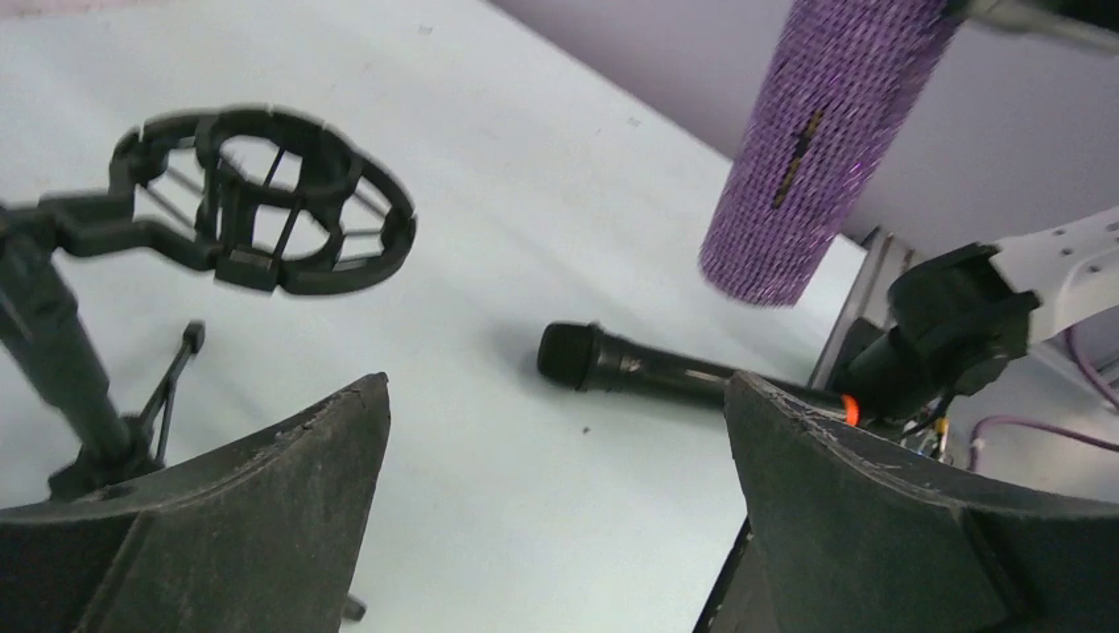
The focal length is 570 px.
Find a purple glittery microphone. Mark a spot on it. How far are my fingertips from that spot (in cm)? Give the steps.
Where the fingertips would meet: pixel (557, 390), depth ~ 14.9 cm
Purple glittery microphone: pixel (861, 49), depth ~ 13.0 cm
Ahead = object depth - fingertip depth = 13.0 - 14.9 = -1.9 cm
Right of the fingertips ~ 7.0 cm
Down from the fingertips ~ -8.1 cm
Straight-line distance = sqrt(ahead**2 + right**2 + down**2) = sqrt((-1.9)**2 + 7.0**2 + (-8.1)**2) = 10.9 cm
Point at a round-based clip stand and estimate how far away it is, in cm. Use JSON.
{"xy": [246, 264], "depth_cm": 17.2}
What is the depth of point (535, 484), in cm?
35.2
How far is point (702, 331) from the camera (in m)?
0.490
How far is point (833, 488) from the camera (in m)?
0.091
